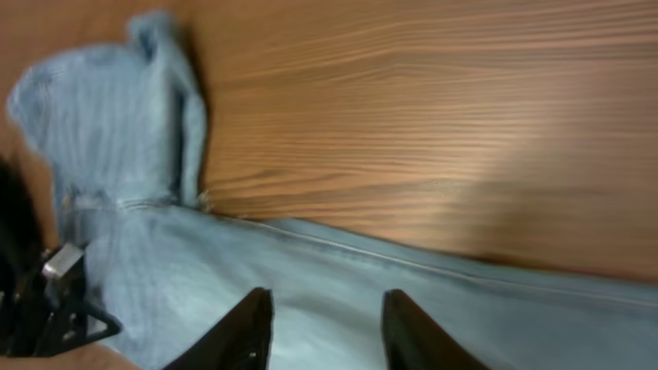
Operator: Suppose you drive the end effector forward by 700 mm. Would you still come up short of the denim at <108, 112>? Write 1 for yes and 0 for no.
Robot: 0
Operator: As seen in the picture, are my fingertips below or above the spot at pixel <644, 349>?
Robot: above
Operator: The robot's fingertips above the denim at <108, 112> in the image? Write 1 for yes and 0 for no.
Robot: 0
